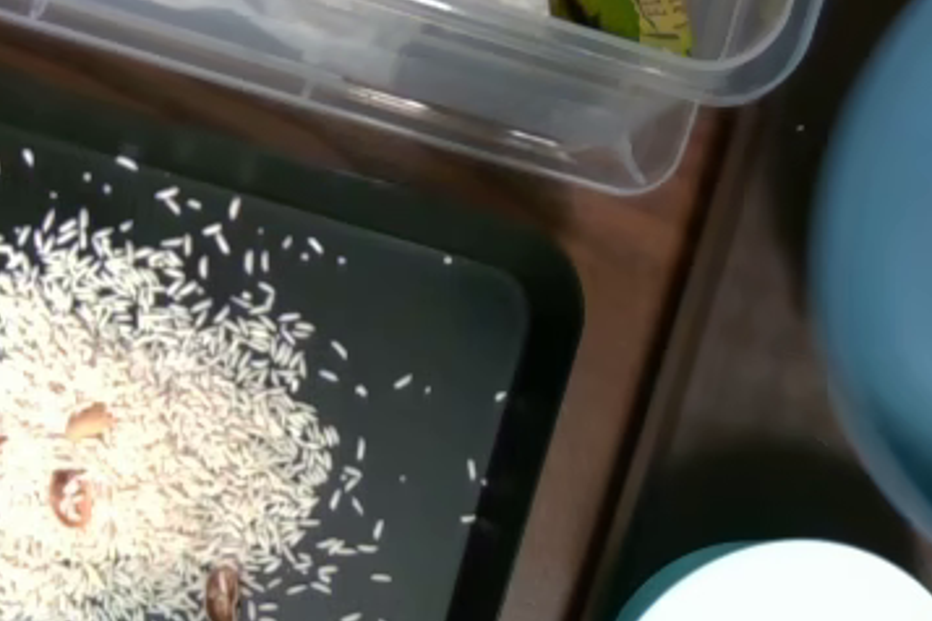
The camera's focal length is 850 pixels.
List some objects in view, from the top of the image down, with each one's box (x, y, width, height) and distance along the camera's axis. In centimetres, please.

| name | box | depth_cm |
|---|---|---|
| brown nut | [65, 402, 50, 39] | 26.7 |
| brown nut | [50, 470, 47, 60] | 26.8 |

